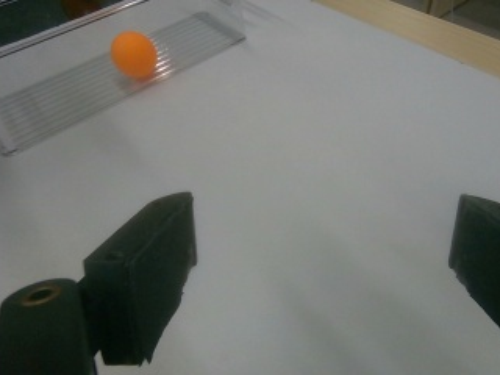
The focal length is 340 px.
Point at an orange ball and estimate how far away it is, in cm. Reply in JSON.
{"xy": [132, 47], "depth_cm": 30.8}
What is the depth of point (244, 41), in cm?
36.4
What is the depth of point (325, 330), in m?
0.183
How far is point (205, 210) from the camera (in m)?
0.235
